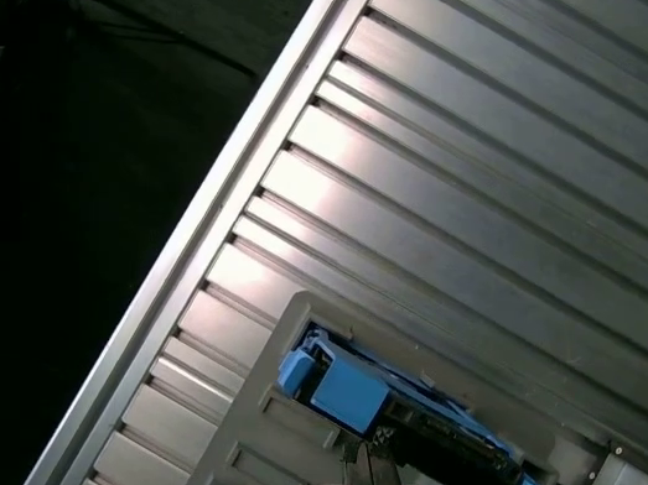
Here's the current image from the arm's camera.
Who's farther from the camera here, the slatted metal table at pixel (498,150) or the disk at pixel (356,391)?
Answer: slatted metal table
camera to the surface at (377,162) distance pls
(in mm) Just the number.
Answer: 365
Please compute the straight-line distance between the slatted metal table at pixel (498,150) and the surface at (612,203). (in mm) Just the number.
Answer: 94
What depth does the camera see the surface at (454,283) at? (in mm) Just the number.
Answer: 356
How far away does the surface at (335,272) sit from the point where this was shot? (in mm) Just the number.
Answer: 358
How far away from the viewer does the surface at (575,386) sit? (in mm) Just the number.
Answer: 349
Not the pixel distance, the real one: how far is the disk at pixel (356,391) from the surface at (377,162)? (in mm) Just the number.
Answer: 208
